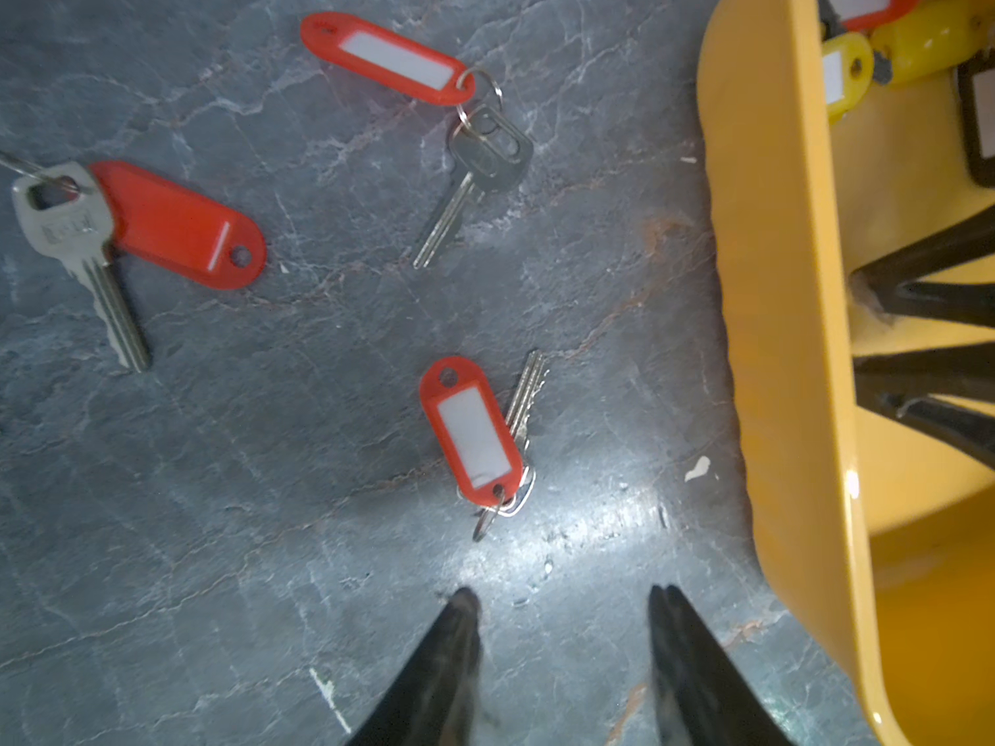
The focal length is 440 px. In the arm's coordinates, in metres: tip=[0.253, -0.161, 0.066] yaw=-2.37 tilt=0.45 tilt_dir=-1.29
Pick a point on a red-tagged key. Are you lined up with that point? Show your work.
Red-tagged key: at (347, 40)
Going straight down, the gripper lands at: (526, 497)
Offset right in the image ≈ -0.050 m
Offset up in the image ≈ 0.132 m
Image right, in the arm's axes = (cos(yaw), sin(yaw)) = (cos(-2.37), sin(-2.37)) = (-0.717, -0.697)
Image up, in the arm's axes = (-sin(yaw), cos(yaw)) = (0.697, -0.717)
Move = offset right * image right + offset up * image up = -0.050 * (-0.717, -0.697) + 0.132 * (0.697, -0.717) = (0.128, -0.060) m
Target = tip + move = (0.253, -0.161) + (0.128, -0.060) = (0.381, -0.221) m
Distance to move = sqrt(0.128^2 + (-0.060)^2) = 0.141 m
Lined up (within 0.02 m)? 0.141 >= 0.02, so no
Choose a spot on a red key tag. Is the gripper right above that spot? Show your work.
Red key tag: at (460, 407)
Going straight down, the gripper lands at: (526, 497)
Offset right in the image ≈ -0.022 m
Offset up in the image ≈ 0.031 m
Image right, in the arm's axes = (cos(yaw), sin(yaw)) = (cos(-2.37), sin(-2.37)) = (-0.717, -0.697)
Image up, in the arm's axes = (-sin(yaw), cos(yaw)) = (0.697, -0.717)
Move = offset right * image right + offset up * image up = -0.022 * (-0.717, -0.697) + 0.031 * (0.697, -0.717) = (0.037, -0.007) m
Target = tip + move = (0.253, -0.161) + (0.037, -0.007) = (0.290, -0.168) m
Distance to move = sqrt(0.037^2 + (-0.007)^2) = 0.038 m
Lined up (within 0.02 m)? 0.038 >= 0.02, so no
